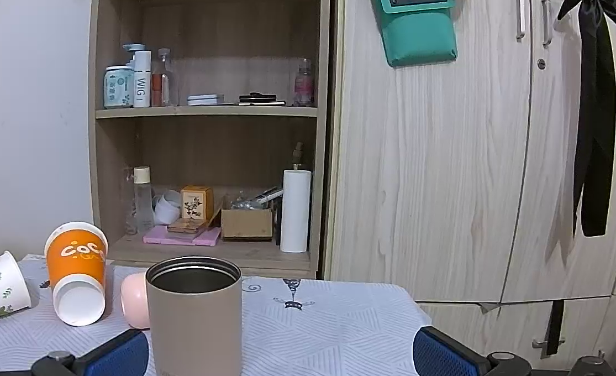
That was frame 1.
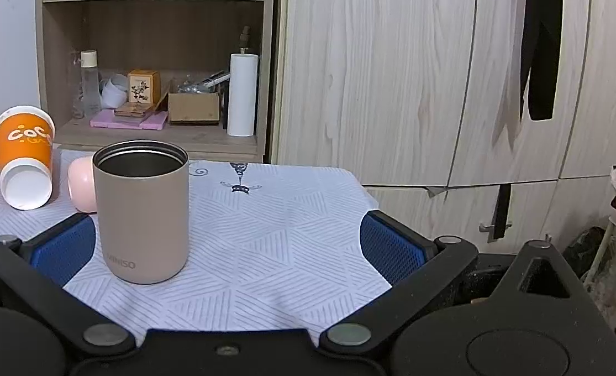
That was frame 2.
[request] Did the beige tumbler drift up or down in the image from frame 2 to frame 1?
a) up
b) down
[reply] b
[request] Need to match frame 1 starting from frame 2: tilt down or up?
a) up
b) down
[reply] a
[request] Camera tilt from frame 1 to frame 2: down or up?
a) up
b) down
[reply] b
